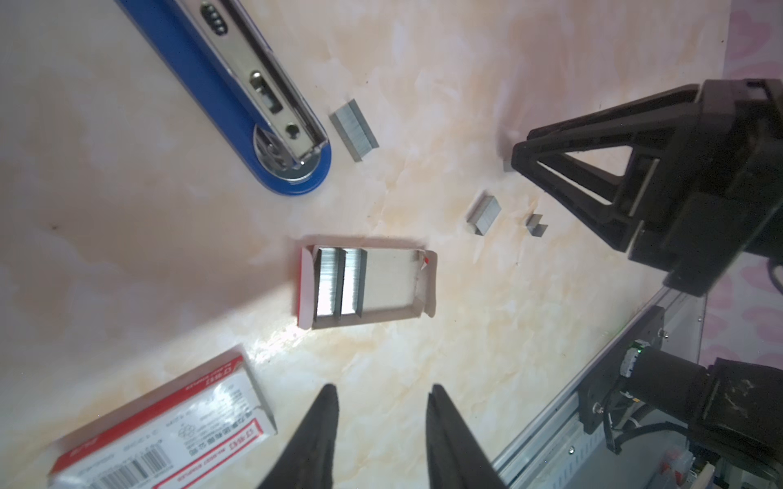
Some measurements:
Question: Work out how far left or right the blue stapler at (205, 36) is from the claw. I need it in centimeters.
Answer: Just about 5.4 centimetres left.

Question: Forward gap along the gripper's pointing direction between gripper tips and the blue stapler? I need it in centimeters.
Answer: I'd say 4.3 centimetres.

